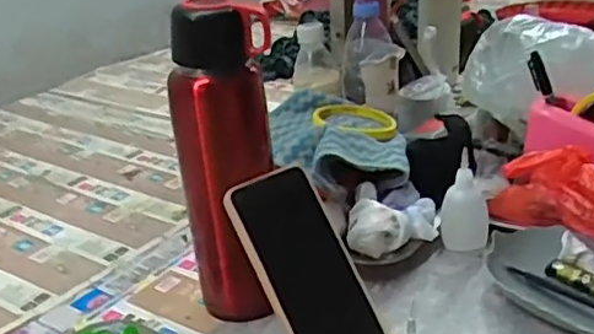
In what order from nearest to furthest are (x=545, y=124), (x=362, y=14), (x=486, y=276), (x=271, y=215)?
(x=271, y=215) → (x=486, y=276) → (x=545, y=124) → (x=362, y=14)

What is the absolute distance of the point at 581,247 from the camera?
1.938 ft

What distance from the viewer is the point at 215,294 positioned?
1.964 feet

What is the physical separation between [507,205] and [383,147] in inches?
5.25

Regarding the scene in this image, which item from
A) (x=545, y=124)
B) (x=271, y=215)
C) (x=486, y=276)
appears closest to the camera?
(x=271, y=215)

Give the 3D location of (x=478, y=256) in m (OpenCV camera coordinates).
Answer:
(0.171, 0.084, 0.638)

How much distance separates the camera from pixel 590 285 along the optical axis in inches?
22.25

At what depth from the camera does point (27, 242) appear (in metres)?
0.754

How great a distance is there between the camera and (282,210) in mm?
539

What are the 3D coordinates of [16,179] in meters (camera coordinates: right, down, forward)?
(-0.361, 0.016, 0.903)

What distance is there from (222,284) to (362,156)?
0.588 feet

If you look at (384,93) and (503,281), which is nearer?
(503,281)

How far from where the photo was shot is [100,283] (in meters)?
0.669

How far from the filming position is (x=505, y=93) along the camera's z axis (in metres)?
0.718

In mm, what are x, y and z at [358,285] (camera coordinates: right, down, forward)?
(50, 94, 545)

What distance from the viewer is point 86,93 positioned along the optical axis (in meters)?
1.197

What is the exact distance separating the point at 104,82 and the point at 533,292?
88.8 centimetres

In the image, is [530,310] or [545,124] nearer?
[530,310]

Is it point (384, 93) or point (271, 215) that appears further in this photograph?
point (384, 93)

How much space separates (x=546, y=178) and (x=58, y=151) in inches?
26.31

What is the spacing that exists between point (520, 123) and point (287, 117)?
262 millimetres

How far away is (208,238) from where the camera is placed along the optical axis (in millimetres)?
591

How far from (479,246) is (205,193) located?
272mm
